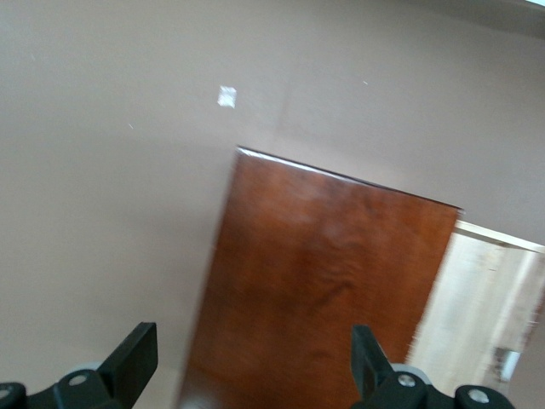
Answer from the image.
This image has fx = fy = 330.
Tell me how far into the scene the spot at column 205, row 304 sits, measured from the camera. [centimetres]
Roughly 37.3 centimetres from the viewpoint.
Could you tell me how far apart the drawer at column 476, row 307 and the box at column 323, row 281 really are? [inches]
About 10.7 inches, straight-line.
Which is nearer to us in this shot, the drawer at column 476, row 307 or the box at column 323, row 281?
The box is closer.
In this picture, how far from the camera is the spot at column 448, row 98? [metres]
Depth: 0.552 metres.
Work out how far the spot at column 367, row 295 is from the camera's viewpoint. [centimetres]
Somewhere near 37.5 centimetres.
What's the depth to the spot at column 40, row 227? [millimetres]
I'd say 567 millimetres.
